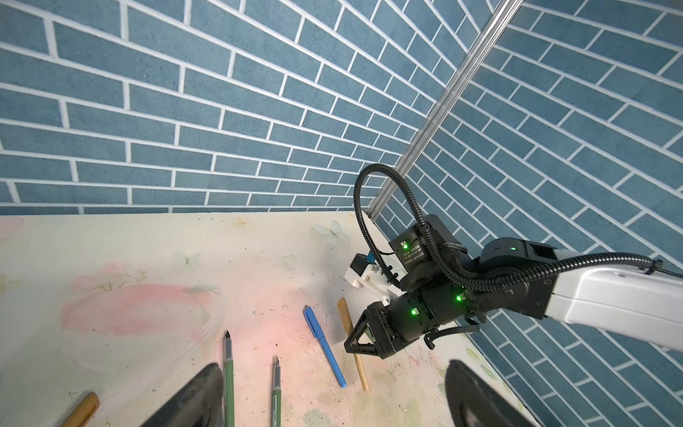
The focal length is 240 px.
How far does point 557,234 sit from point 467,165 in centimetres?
25.7

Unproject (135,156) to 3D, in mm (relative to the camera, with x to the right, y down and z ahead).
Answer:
(-305, -104, 367)

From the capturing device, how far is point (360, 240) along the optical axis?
0.713m

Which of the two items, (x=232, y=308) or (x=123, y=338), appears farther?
(x=232, y=308)

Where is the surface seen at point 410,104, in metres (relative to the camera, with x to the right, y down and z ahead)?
(0.204, -0.311, 0.637)

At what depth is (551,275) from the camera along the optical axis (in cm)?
21.9

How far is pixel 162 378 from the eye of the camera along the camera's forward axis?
0.288m

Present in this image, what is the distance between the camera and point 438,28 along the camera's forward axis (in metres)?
0.519

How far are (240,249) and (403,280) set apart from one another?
32.7 cm

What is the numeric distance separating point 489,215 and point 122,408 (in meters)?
0.782

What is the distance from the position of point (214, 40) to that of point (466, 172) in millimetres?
646

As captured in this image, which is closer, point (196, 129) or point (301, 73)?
point (196, 129)

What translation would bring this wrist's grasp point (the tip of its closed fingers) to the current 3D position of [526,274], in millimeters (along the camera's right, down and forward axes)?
(181, -10, 129)

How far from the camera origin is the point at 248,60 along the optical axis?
0.369 metres

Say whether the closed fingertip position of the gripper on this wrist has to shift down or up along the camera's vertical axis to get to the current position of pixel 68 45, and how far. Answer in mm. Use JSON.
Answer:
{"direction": "up", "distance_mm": 236}

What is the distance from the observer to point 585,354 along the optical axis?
52.2 centimetres

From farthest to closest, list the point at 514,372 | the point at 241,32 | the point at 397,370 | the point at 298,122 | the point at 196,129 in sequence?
the point at 514,372
the point at 298,122
the point at 397,370
the point at 196,129
the point at 241,32

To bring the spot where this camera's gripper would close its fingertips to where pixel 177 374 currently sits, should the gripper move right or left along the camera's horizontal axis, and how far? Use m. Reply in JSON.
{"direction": "left", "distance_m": 0.195}

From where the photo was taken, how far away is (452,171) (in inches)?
27.57

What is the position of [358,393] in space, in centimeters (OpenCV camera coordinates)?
(4.0, 25.0, 39.0)

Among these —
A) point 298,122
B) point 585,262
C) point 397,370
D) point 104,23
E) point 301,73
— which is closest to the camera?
point 585,262

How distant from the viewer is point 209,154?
1.435 feet

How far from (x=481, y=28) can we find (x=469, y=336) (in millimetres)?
759

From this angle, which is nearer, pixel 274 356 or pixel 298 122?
pixel 274 356

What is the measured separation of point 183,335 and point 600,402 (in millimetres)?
828

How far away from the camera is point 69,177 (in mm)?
335

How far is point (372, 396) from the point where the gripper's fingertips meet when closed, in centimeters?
37.3
